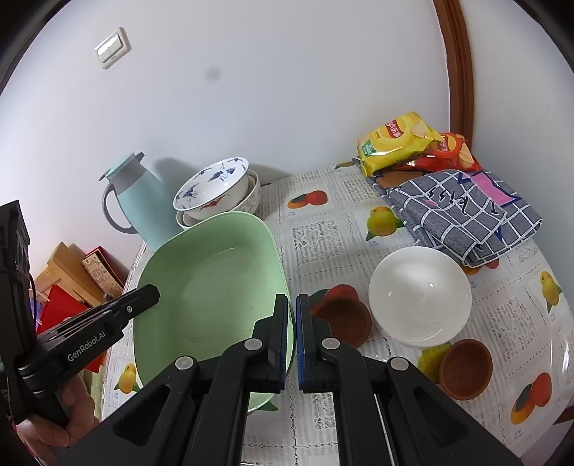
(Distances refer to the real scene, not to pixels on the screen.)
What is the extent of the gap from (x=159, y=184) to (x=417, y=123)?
1.894 ft

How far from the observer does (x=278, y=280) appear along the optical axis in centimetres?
15.2

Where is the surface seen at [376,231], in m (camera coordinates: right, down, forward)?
(0.141, -0.022, 0.348)

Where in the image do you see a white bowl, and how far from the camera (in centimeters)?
(420, 296), 25.1 centimeters

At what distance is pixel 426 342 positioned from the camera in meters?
0.174

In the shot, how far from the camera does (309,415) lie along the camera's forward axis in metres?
0.196

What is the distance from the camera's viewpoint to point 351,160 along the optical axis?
0.531 m

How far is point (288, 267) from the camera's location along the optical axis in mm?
349

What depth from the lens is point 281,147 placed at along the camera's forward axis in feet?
1.639

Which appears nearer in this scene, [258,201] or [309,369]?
[309,369]

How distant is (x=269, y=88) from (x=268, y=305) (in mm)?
458

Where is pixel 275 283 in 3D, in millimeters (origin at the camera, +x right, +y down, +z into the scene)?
(-11, 27, 154)

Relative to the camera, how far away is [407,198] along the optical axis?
0.310 meters

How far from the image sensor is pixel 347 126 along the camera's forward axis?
47.3 cm

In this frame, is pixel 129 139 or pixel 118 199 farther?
pixel 129 139

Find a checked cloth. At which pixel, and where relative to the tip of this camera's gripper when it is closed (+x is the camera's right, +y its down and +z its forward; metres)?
(463, 215), offset (0.276, -0.083, 0.147)

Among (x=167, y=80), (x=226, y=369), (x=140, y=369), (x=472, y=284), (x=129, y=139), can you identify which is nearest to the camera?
(x=226, y=369)

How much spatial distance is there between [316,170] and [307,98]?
0.599 feet

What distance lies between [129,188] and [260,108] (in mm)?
338
